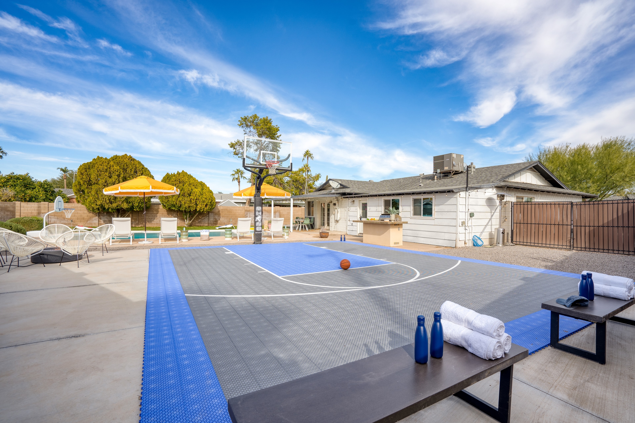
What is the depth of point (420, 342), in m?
1.776
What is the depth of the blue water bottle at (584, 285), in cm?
317.0
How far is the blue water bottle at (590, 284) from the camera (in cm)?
314.3
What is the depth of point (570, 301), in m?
2.951
